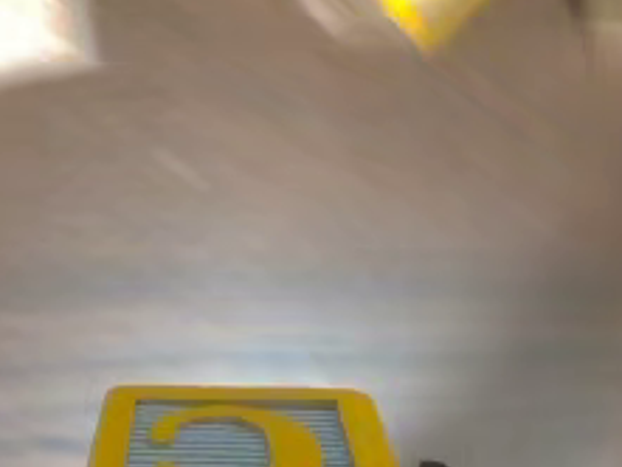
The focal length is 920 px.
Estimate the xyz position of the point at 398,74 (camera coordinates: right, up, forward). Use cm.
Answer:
(2.1, 3.9, 22.8)

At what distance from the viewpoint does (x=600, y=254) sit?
28.7 cm

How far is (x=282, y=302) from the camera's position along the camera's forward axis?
0.224m

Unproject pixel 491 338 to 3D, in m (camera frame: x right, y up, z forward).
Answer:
(0.051, -0.030, 0.268)

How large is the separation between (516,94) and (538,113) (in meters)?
0.011

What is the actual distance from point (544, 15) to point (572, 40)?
0.013 meters

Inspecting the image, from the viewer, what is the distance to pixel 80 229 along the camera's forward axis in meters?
0.190

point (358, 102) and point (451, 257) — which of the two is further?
point (451, 257)

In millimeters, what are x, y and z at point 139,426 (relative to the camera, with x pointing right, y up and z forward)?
(-17, -19, 89)

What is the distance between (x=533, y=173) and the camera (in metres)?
0.263

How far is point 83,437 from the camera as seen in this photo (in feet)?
0.662

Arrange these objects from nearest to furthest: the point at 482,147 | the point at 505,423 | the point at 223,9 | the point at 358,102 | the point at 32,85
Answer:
the point at 32,85 < the point at 223,9 < the point at 358,102 < the point at 482,147 < the point at 505,423

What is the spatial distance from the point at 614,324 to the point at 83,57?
0.194 m

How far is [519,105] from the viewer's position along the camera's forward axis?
10.00 inches

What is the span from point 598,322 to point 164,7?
6.87 inches

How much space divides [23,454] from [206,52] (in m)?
0.096

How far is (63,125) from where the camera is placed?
0.601ft

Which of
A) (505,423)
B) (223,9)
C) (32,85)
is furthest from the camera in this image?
(505,423)

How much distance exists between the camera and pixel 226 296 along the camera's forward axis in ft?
0.705

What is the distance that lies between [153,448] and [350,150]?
0.148 m

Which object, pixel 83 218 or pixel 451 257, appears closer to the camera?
pixel 83 218

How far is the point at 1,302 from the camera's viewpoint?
0.184 metres

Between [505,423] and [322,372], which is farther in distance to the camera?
[505,423]
